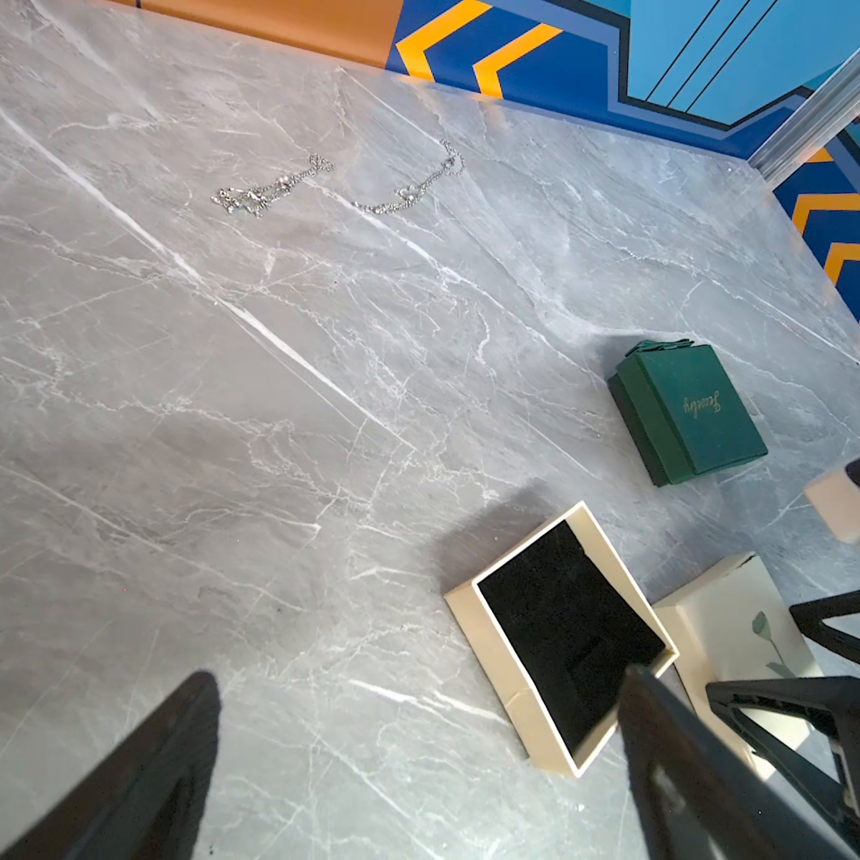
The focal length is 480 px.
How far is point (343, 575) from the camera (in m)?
0.232
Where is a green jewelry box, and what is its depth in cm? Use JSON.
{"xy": [689, 422], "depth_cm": 31.9}
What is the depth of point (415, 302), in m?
0.322
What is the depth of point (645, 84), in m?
0.552
